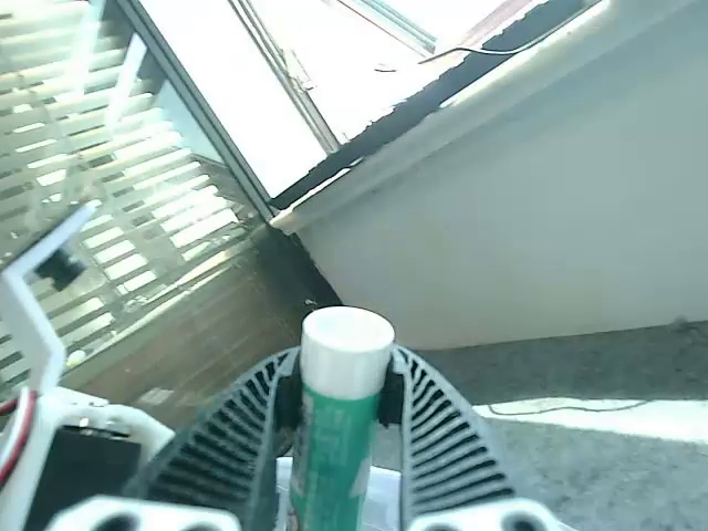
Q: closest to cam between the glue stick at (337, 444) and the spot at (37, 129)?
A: glue stick at (337, 444)
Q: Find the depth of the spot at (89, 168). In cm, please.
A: 67.8
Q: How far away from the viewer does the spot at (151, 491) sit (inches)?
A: 3.0
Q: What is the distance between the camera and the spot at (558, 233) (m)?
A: 0.489
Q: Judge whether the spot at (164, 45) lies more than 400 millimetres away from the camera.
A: Yep.
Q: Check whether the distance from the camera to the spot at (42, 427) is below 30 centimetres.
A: Yep.
